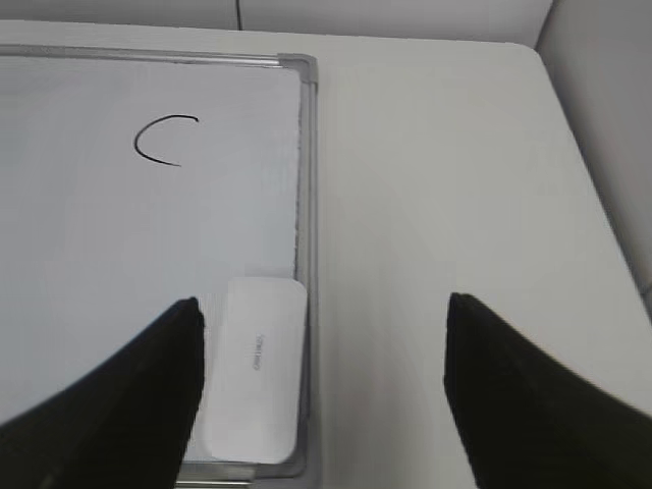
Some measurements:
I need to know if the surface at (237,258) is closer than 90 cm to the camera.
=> Yes.
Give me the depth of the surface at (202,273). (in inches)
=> Approx. 16.7 in.
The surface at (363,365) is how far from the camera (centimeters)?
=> Approx. 39.0 cm.
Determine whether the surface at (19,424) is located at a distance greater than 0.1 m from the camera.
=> No.
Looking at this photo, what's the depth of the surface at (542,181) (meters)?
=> Approx. 0.508 m.
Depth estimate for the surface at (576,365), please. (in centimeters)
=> Approx. 39.7 cm.
